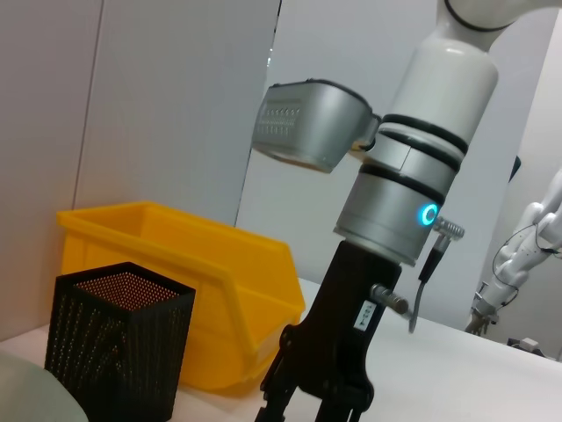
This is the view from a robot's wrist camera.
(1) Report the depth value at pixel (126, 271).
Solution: 44.0 centimeters
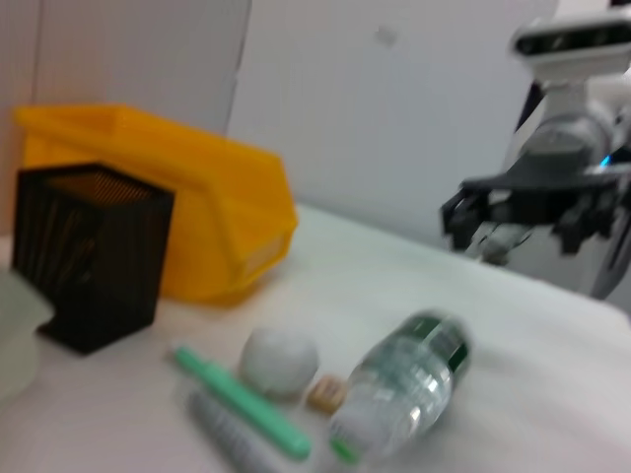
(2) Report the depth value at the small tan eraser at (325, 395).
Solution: 40.6 centimeters
